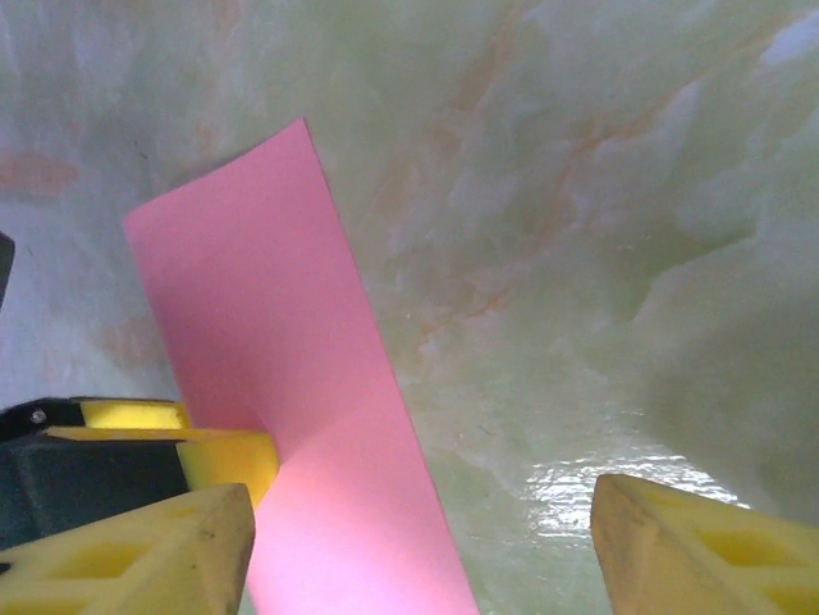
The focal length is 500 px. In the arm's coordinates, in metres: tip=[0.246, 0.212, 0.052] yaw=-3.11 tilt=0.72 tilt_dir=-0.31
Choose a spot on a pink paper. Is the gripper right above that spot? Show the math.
Pink paper: pixel (246, 262)
Where the gripper would land: (526, 425)
Gap right in the picture ~ -0.111 m
Gap up in the picture ~ 0.035 m
Picture right, in the arm's axes = (cos(yaw), sin(yaw)) = (cos(-3.11), sin(-3.11)) = (-1.000, -0.032)
Picture up, in the arm's axes = (-sin(yaw), cos(yaw)) = (0.032, -1.000)
Move = gap right * picture right + gap up * picture up = -0.111 * (-1.000, -0.032) + 0.035 * (0.032, -1.000) = (0.112, -0.031) m
Target = tip + move = (0.246, 0.212) + (0.112, -0.031) = (0.358, 0.181) m
Distance to move = sqrt(0.112**2 + (-0.031)**2) = 0.116 m
Lined up (within 0.02 m)? 0.116 >= 0.02, so no
